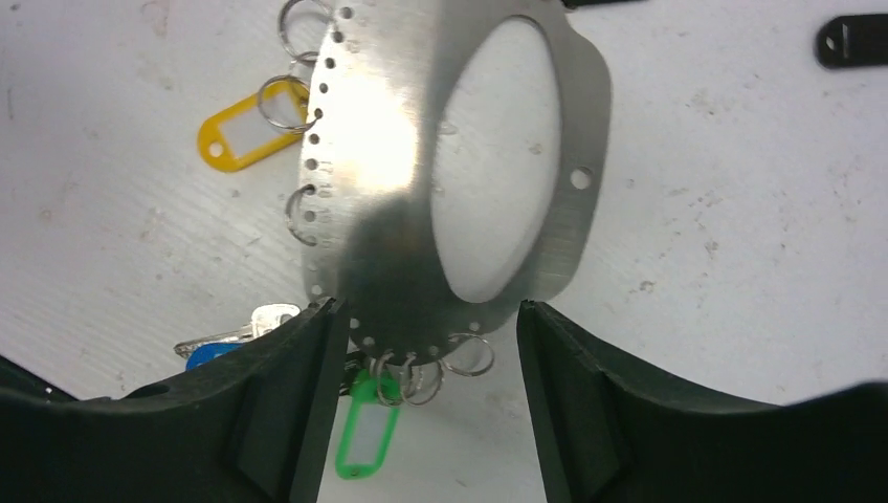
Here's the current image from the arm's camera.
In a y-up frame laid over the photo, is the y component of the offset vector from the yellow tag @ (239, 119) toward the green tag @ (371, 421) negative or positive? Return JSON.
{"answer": "negative"}
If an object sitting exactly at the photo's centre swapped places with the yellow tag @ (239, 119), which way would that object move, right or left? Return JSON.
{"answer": "left"}
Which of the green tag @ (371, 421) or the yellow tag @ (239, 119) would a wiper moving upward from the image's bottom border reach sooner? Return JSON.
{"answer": "the green tag"}
